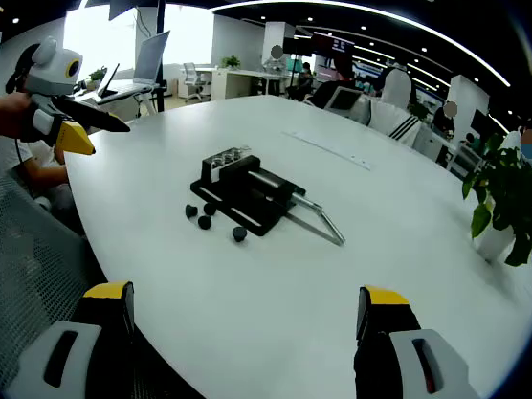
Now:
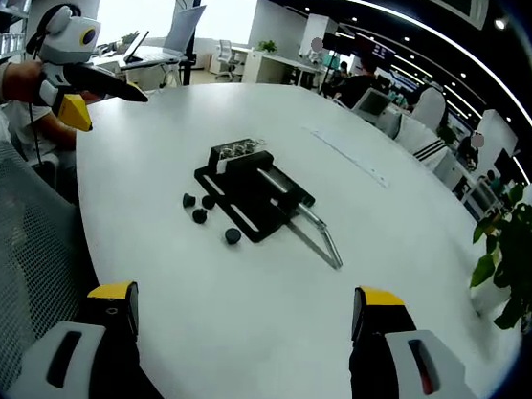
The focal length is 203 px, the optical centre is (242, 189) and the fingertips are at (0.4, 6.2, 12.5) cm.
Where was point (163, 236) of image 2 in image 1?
[173, 246]
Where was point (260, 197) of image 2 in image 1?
[256, 196]
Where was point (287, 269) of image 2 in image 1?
[295, 254]
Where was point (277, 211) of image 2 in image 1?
[275, 205]
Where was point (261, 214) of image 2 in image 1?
[260, 211]
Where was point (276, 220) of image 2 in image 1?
[274, 213]
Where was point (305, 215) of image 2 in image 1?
[301, 203]
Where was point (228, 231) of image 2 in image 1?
[234, 230]
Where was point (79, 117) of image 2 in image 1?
[81, 141]
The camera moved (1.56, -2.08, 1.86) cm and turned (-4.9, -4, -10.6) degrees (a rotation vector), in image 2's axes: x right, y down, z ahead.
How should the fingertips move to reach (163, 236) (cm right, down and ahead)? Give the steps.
In image 1: (173, 246)
Lens distortion: small
Corrected for the turn = (173, 246) rotated by (4.9, 4, 10.6) degrees = (182, 215)
Parallax in y = 215 - 236 = -21 px
Pixels from centre = 215 - 189 = 26 px
Depth = (focal length * move down - pixels from centre * move ahead) / parallax = (203 * (-2.08) - 26 * 1.86) / (-21) = (-422.24 - 48.36) / (-21) = -470.6 / (-21) = 22.4 cm
Right of the camera ≈ -9.5 cm
Down from the camera ≈ 5.7 cm
From the fingertips = (right, down, depth) - fingertips = (-9.5, 5.7, 22.4) - (0.4, 6.2, 12.5) = (-9.9, -0.5, 9.9) cm
Would closing now pinch that exact spot? no
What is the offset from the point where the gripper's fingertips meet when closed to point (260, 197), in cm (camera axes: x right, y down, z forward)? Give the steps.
In image 1: (256, 196)
Lens distortion: small
Corrected for the turn = (256, 196) rotated by (4.9, 4, 10.6) degrees = (270, 182)
Parallax in y = 182 - 197 = -15 px
Pixels from centre = 182 - 189 = -7 px
Depth = (focal length * move down - pixels from centre * move ahead) / parallax = (203 * (-2.08) - (-7) * 1.86) / (-15) = (-422.24 - (-13.02)) / (-15) = -409.22 / (-15) = 27.3 cm
Right of the camera = (x - centre x) * depth / focal length = (260 - 242) * 27.3 / 203 = 2.4 cm
Down from the camera = (y - centre y) * depth / focal length = (197 - 189) * 27.3 / 203 = 1.1 cm
From the fingertips = (right, down, depth) - fingertips = (2.4, 1.1, 27.3) - (0.4, 6.2, 12.5) = (2.0, -5.1, 14.8) cm
Would closing now pinch that exact spot? no
